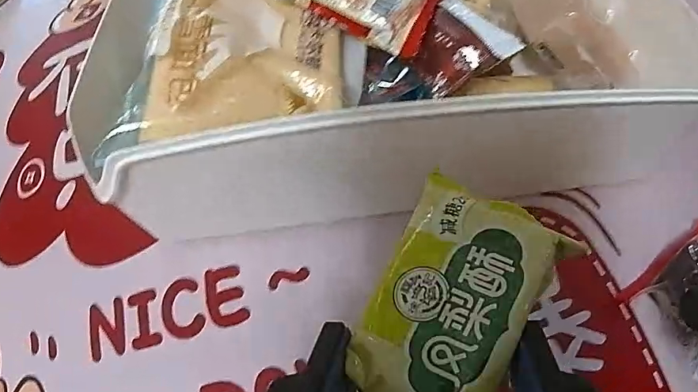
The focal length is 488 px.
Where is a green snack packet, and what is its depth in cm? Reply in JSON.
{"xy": [458, 302], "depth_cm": 10.9}
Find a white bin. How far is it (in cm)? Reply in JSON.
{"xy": [410, 132], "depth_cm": 18.0}
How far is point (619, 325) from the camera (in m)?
0.22
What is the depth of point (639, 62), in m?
0.27
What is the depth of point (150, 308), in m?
0.21
